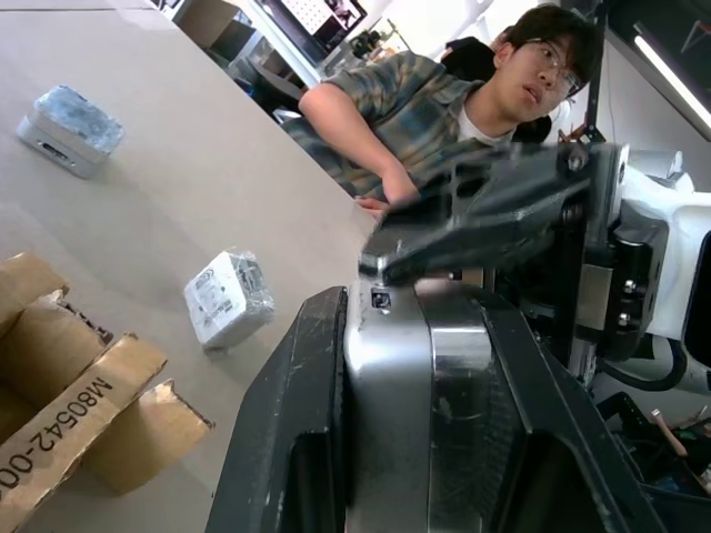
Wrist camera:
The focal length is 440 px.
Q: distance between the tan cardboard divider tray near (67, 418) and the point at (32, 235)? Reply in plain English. It comes to 12.3 centimetres.
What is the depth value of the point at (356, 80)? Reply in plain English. About 90.8 centimetres.
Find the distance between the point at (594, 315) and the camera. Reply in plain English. It's about 11.6 centimetres away.
